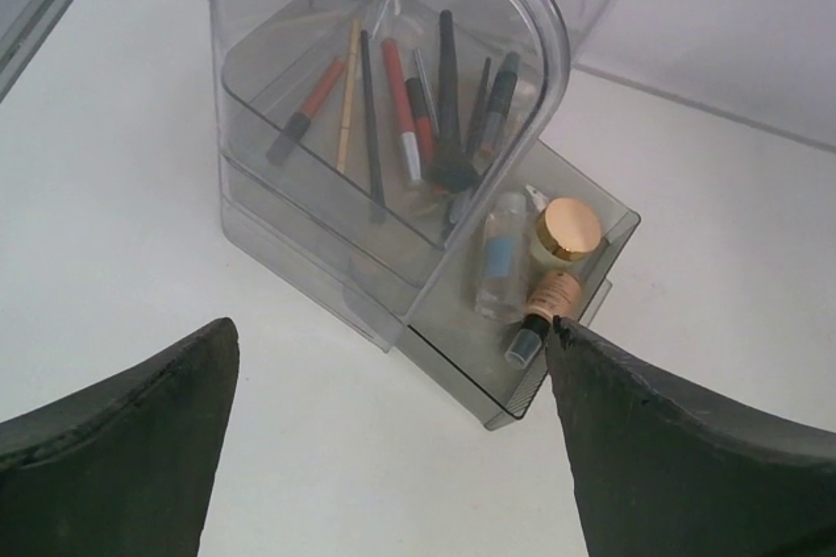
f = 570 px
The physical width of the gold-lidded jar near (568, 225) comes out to 7.0 centimeters.
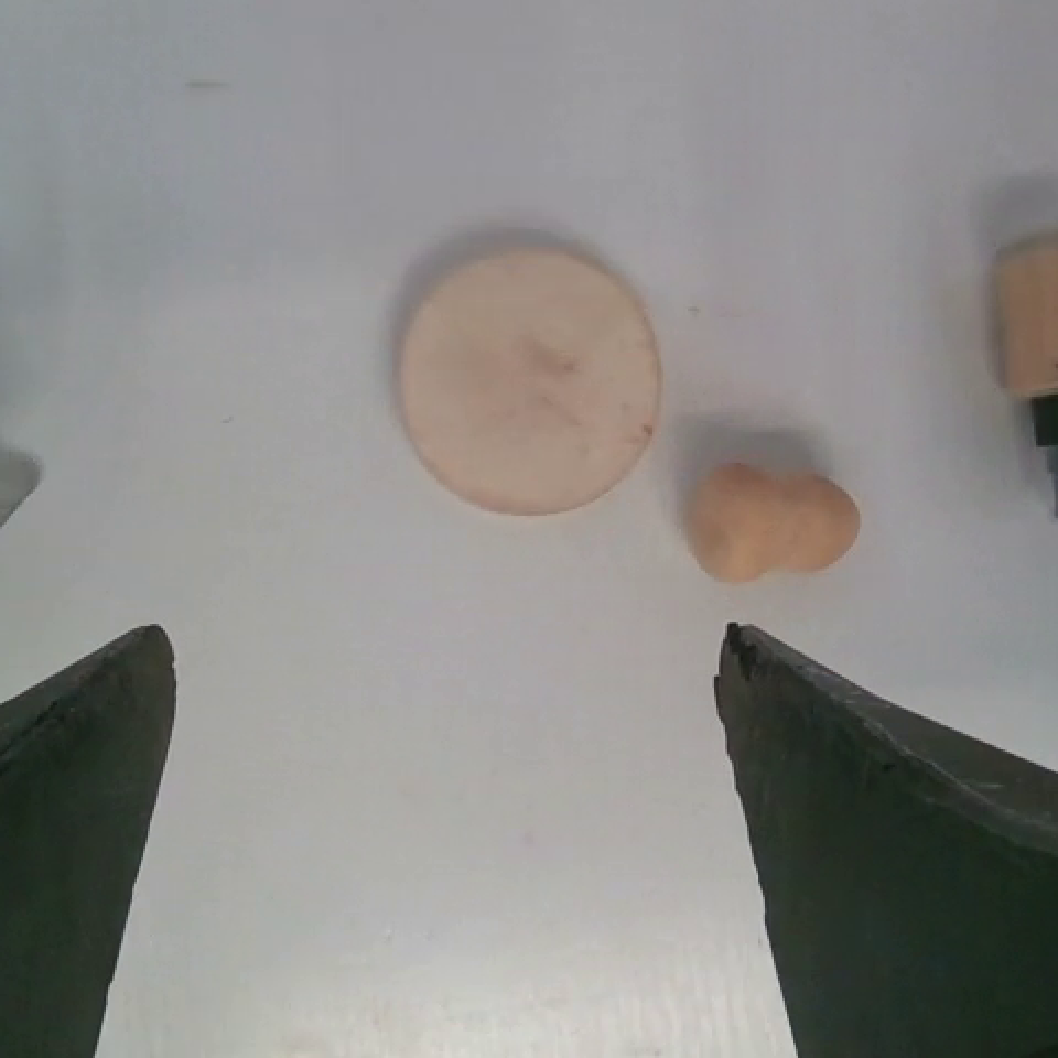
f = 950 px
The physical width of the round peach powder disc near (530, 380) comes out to 8.9 centimeters.
